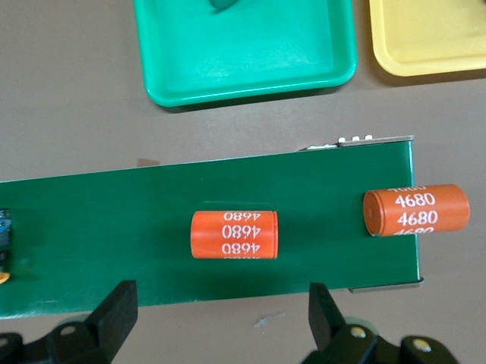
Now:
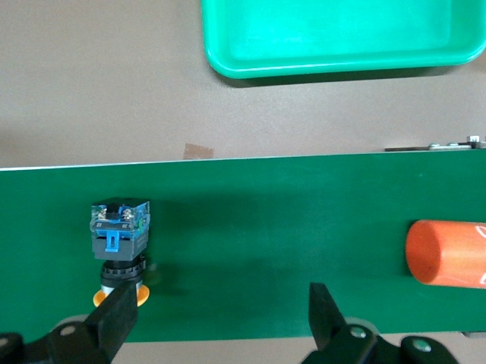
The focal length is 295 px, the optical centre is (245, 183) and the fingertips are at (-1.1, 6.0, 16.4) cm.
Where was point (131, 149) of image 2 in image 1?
[96, 165]
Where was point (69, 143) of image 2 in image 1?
[50, 163]
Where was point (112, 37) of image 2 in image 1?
[78, 82]
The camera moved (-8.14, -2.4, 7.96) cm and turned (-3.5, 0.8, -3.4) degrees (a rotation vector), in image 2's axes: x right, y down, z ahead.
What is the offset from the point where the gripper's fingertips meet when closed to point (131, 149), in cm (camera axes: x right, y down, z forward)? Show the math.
In image 1: (96, 165)
Lens distortion: small
Without the rotation = (96, 165) rotated by (3.5, -0.8, 3.4) degrees = (92, 138)
Disparity in x = 92 - 131 = -39 px
Pixels from centre = 92 - 245 = -153 px
Depth = (focal length × move right - pixels from centre × move ahead) / disparity = (295 × (-8.14) - (-153) × 7.96) / (-39) = (-2401.3 - (-1217.88)) / (-39) = -1183.42 / (-39) = 30.3 cm
Right of the camera = (x - centre x) × depth / focal length = (131 - 245) × 30.3 / 295 = -11.7 cm
Down from the camera = (y - centre y) × depth / focal length = (149 - 183) × 30.3 / 295 = -3.5 cm
Offset = (right, down, depth) - fingertips = (-11.7, -3.5, 30.3) - (-1.1, 6.0, 16.4) = (-10.6, -9.5, 13.9) cm
Between the fingers? no
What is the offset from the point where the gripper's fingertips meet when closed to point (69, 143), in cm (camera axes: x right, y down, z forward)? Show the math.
In image 1: (50, 163)
Lens distortion: small, but the point shifts too little to triangulate reliably
Depth ≈ 29.5 cm
Right of the camera ≈ -17.8 cm
Down from the camera ≈ -4.0 cm
Offset = (right, down, depth) - fingertips = (-17.8, -4.0, 29.5) - (-1.1, 6.0, 16.4) = (-16.7, -10.0, 13.1) cm
Between the fingers? no
